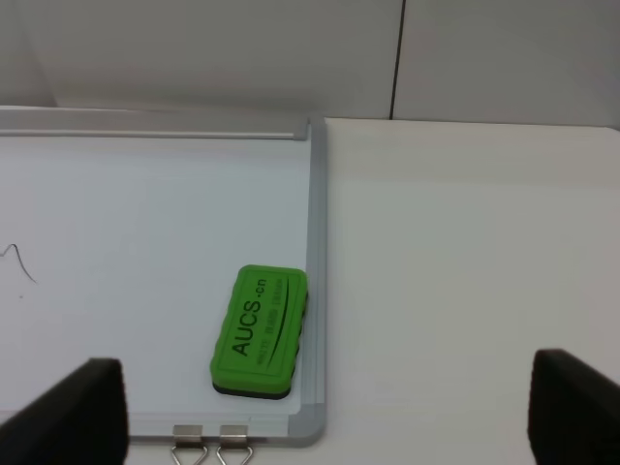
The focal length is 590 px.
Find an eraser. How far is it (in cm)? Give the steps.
Location: (259, 330)
Opposite edges: (223, 324), (298, 338)
Apparent span = sqrt((298 - 223)**2 + (338 - 324)**2) = 76 px
Physical span ~ 5.8 cm
Depth = focal length * physical span / apparent span = 590 * 5.8 / 76 = 45.0 cm
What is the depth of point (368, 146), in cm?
63.6
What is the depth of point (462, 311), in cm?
48.0
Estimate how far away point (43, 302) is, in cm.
48.8
